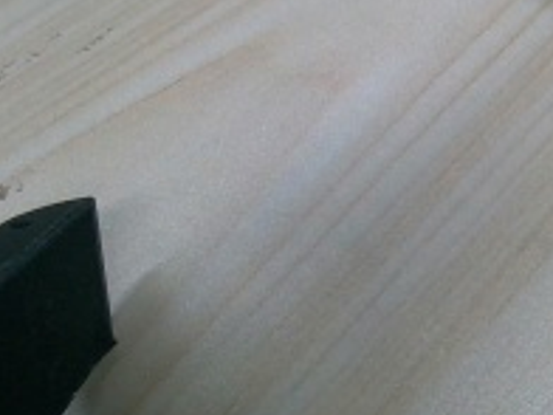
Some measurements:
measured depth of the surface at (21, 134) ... 0.120 metres
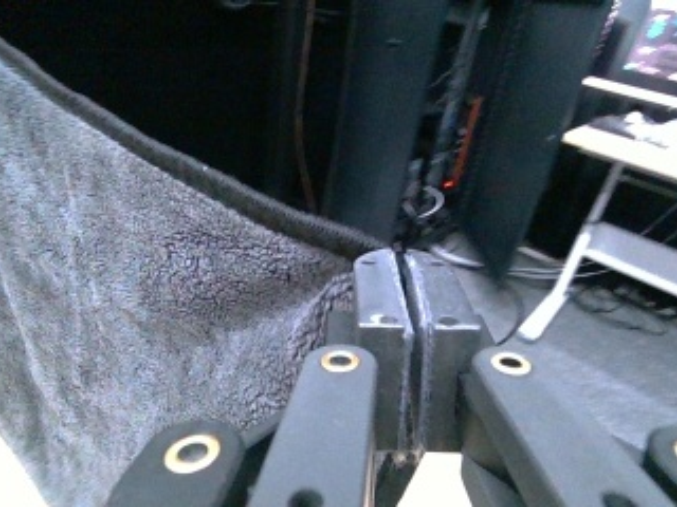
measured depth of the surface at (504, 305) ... 1.926 metres
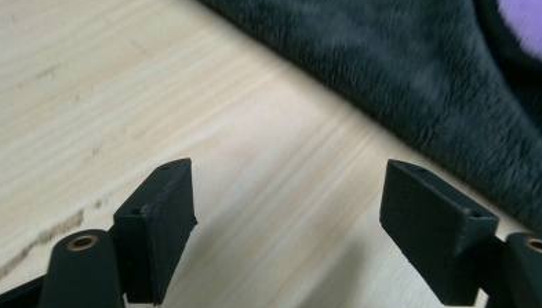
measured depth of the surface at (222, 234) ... 0.114 metres
